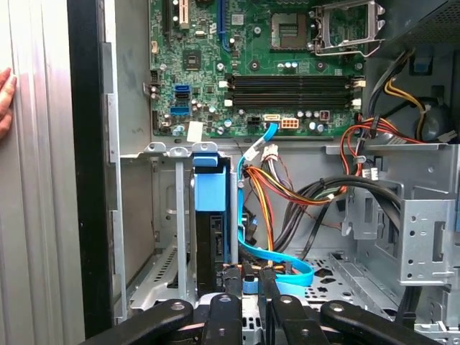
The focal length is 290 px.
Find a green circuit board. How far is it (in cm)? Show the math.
Location: (190, 57)
Endpoints: (151, 68), (362, 68)
Size in pixels = 362 - 151 = 211 px
Actual size: about 24.4 cm
Depth = focal length * actual size / size in pixels = 290 * 24.4 / 211 = 33.5 cm
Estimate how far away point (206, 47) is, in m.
0.328
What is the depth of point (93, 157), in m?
0.181
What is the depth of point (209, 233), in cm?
20.6
